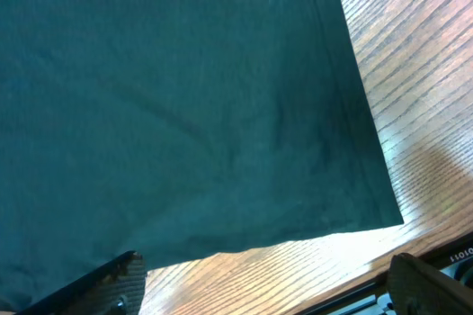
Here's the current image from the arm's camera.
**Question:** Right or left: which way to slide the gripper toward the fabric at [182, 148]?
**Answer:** Left

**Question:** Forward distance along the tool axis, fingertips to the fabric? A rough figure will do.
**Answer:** 0.18 metres

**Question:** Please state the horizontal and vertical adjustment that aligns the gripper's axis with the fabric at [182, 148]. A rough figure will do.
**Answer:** Left 0.08 metres, down 0.03 metres

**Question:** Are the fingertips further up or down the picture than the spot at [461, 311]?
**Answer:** Up

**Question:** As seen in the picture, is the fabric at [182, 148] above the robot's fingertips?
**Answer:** Yes

